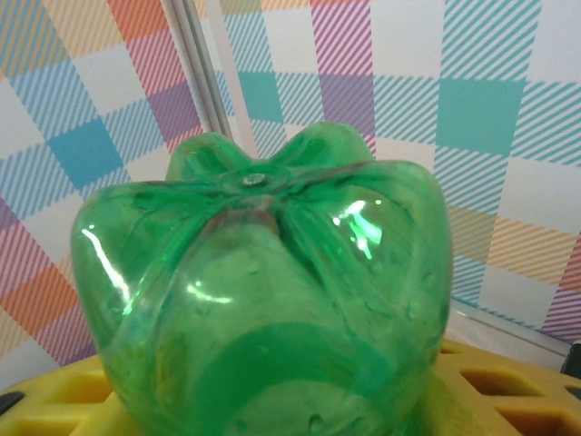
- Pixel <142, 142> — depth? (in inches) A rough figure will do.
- ~24 in.
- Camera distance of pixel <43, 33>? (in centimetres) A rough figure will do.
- ~47 cm.
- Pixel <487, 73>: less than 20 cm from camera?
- Nope.
